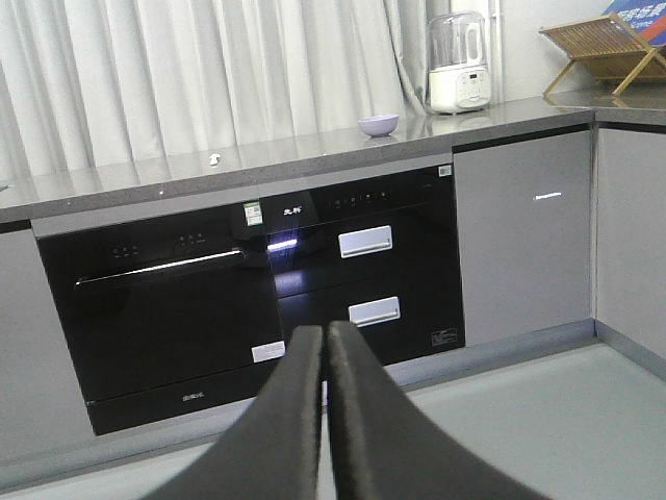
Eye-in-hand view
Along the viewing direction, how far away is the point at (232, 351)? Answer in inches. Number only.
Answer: 62.3
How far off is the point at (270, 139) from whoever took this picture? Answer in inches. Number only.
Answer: 79.0
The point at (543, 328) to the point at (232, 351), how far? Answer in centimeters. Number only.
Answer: 105.9
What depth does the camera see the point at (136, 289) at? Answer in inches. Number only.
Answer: 57.4
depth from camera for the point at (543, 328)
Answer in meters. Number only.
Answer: 1.796
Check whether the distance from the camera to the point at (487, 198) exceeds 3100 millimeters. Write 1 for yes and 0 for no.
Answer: 0
